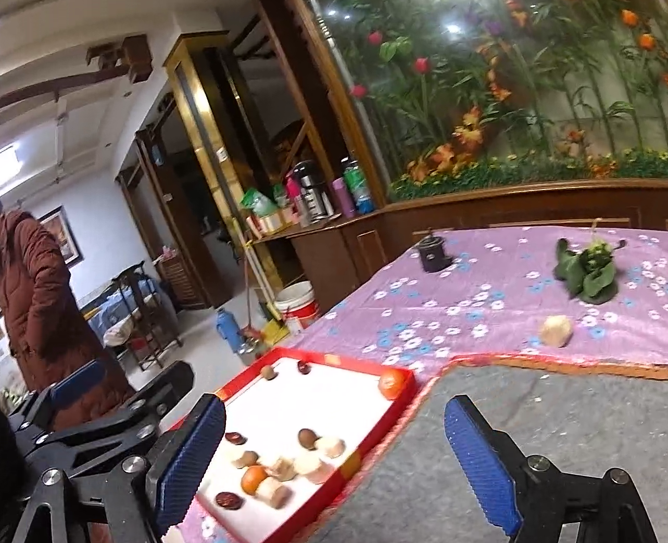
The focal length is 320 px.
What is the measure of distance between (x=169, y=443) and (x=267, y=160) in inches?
99.98

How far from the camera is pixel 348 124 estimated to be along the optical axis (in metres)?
1.584

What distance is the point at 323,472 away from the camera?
10.11 inches

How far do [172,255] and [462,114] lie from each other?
160.89 inches

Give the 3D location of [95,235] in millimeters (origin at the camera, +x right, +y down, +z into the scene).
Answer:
(-3778, -709, 4042)

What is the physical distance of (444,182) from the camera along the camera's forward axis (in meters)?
1.449

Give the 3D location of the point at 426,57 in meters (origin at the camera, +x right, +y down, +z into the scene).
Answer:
(0.416, -1.004, 1.197)

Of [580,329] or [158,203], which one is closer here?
[580,329]

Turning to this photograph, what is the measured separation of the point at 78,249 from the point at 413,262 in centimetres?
518.0

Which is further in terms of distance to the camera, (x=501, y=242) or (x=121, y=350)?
(x=121, y=350)

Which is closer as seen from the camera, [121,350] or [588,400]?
[588,400]

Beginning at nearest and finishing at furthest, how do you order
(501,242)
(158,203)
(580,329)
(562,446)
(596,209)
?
1. (562,446)
2. (580,329)
3. (501,242)
4. (596,209)
5. (158,203)

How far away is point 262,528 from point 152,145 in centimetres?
432.3

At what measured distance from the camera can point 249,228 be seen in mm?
2302

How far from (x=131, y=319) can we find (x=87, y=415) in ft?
7.374

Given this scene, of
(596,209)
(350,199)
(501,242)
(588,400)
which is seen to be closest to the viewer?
(588,400)

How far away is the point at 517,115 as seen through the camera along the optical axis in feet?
3.618

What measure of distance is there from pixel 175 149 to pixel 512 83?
464.2 centimetres

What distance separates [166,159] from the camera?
3.578 meters

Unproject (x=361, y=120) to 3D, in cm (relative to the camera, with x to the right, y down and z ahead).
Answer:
(14.5, -81.2, 157.6)

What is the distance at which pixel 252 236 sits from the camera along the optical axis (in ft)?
7.616

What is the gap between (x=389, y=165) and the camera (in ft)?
5.394

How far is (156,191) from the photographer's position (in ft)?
11.826
